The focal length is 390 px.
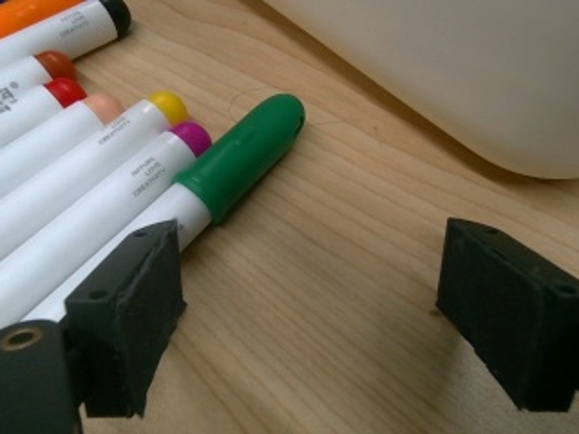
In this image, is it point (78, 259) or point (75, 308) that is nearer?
point (75, 308)

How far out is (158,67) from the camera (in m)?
0.149

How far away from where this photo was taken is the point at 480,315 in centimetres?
7.7

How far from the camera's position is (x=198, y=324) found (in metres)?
0.101

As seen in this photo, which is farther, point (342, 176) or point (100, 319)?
point (342, 176)

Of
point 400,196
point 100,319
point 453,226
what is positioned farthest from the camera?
point 400,196

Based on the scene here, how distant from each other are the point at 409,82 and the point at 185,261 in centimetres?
8.9

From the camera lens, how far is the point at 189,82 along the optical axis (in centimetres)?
14.6

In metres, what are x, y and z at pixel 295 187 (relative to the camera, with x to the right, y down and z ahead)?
(0.002, -0.009, 0.123)

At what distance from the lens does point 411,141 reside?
0.437 feet

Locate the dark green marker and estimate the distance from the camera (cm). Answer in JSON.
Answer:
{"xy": [243, 154], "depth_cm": 11.1}

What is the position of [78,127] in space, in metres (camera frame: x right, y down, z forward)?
(-0.064, -0.027, 0.116)

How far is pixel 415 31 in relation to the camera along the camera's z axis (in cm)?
11.5

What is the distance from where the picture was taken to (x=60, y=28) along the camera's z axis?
0.143 metres

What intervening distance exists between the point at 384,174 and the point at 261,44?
0.076 meters

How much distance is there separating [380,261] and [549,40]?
0.067 meters

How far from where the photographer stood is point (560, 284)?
6.2 cm

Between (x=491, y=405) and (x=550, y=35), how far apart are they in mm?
88
